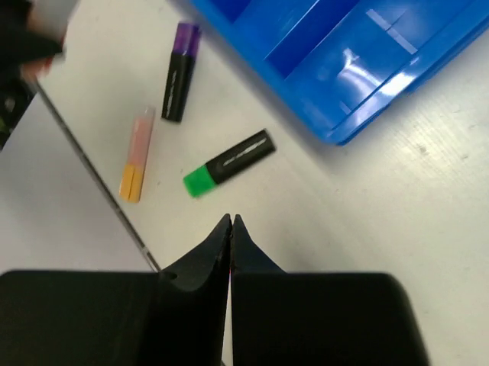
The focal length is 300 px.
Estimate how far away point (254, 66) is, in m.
0.214
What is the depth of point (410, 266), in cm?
25.7
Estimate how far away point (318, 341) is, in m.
0.029
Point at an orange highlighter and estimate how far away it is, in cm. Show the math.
Position in the image: (131, 184)
Edge pixels: (128, 201), (144, 111)
Apparent span = √((144 - 128)² + (201 - 111)²) = 91 px
Physical span ≈ 10.7 cm
Depth = focal length · physical span / apparent span = 300 · 10.7 / 91 = 35.3 cm
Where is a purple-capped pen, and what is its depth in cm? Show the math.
Position in the image: (186, 46)
Edge pixels: (169, 120), (190, 24)
Apparent span = √((190 - 169)² + (120 - 24)²) = 98 px
Physical span ≈ 10.3 cm
Depth = focal length · physical span / apparent span = 300 · 10.3 / 98 = 31.5 cm
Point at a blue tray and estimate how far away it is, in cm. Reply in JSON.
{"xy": [337, 59], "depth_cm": 26.6}
